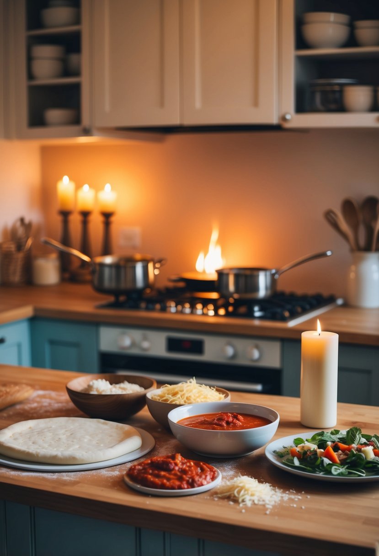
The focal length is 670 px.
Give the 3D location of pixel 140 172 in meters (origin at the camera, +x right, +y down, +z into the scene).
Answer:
(-0.25, -0.53, 3.39)

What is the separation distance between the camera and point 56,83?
3.15 metres

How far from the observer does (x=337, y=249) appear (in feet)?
9.77

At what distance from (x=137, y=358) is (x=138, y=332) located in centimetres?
11

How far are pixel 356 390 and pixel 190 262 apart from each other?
4.04 feet

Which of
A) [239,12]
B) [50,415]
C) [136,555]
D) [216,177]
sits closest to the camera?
[136,555]

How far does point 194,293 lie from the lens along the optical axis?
9.68ft

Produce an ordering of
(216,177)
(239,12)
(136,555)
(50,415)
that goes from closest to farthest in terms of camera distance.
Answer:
(136,555) < (50,415) < (239,12) < (216,177)

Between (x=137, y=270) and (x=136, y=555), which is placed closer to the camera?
(x=136, y=555)

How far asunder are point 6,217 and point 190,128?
1.05 m

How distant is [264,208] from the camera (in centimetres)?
311

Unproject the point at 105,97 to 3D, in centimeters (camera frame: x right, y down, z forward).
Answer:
(-37, -80, 297)

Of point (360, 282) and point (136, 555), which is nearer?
point (136, 555)

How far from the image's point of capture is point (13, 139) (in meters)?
3.28

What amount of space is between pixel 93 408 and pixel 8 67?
7.65 feet

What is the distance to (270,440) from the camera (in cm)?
128

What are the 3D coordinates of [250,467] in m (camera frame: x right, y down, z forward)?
(0.11, 0.33, 1.18)

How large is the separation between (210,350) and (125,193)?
1.20 meters

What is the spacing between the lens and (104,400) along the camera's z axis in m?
1.38

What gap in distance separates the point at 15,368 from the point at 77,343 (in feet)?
2.91

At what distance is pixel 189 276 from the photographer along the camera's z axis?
294cm

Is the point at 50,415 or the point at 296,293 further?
the point at 296,293

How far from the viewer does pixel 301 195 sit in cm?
304
